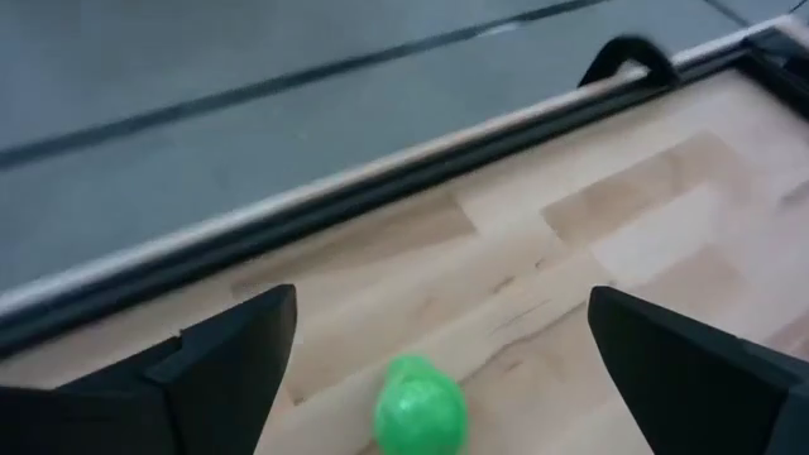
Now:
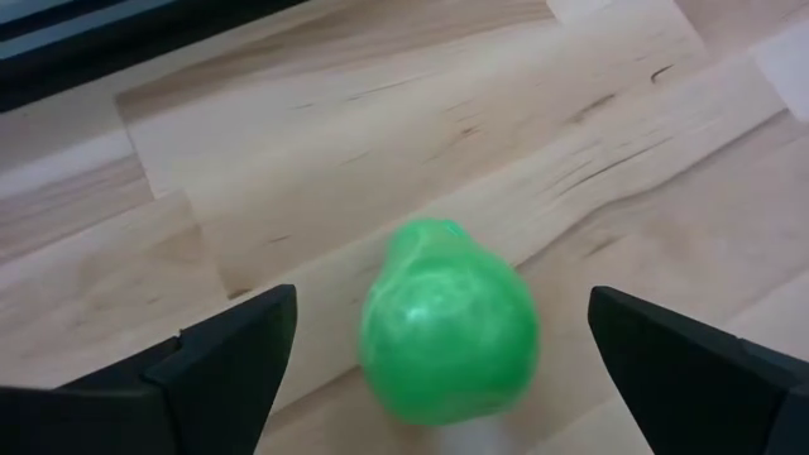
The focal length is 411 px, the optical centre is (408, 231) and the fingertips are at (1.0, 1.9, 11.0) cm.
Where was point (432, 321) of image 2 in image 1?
[412, 407]
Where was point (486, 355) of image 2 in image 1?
[440, 426]
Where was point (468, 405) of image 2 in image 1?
out of view
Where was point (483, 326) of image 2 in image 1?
[438, 410]
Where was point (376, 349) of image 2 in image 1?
[383, 426]
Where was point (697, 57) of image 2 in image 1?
[560, 252]
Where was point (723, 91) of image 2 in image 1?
[577, 271]
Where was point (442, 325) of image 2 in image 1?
[417, 409]
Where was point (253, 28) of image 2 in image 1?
[312, 239]
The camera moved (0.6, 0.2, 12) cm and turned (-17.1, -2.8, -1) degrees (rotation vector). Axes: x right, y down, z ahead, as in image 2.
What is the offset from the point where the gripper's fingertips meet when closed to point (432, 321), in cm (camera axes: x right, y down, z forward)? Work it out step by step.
Same point in image 1: (412, 407)
Lens distortion: small
Corrected for the turn = (412, 407) rotated by (17.1, 2.8, 1) degrees = (429, 275)
Parallax in y = 275 - 321 = -46 px
Pixels from centre = 275 - 231 = 44 px
Depth = (focal length · move down - pixels from centre · move ahead) / parallax = (411 · 0.2 - 44 · 12) / (-46) = (82.2 - 528) / (-46) = -445.8 / (-46) = 9.7 cm
Right of the camera = (x - centre x) · depth / focal length = (432 - 408) · 9.7 / 411 = 0.6 cm
Down from the camera = (y - centre y) · depth / focal length = (321 - 231) · 9.7 / 411 = 2.1 cm
Offset = (right, down, depth) - fingertips = (0.6, 2.1, 9.7) - (1.0, 1.9, 11.0) = (-0.4, 0.2, -1.3) cm
If I closed now, would that point be between the fingertips? yes
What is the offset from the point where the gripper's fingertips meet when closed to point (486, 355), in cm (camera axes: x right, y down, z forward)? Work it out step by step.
Same point in image 1: (440, 426)
Lens distortion: small
Corrected for the turn = (440, 426) rotated by (17.1, 2.8, 1) degrees = (455, 292)
Parallax in y = 292 - 355 = -63 px
Pixels from centre = 292 - 231 = 61 px
Depth = (focal length · move down - pixels from centre · move ahead) / parallax = (411 · 0.2 - 61 · 12) / (-63) = (82.2 - 732) / (-63) = -649.8 / (-63) = 10.3 cm
Right of the camera = (x - centre x) · depth / focal length = (486 - 408) · 10.3 / 411 = 2.0 cm
Down from the camera = (y - centre y) · depth / focal length = (355 - 231) · 10.3 / 411 = 3.1 cm
Offset = (right, down, depth) - fingertips = (2.0, 3.1, 10.3) - (1.0, 1.9, 11.0) = (1.0, 1.2, -0.7) cm
If I closed now, would that point be between the fingertips? yes
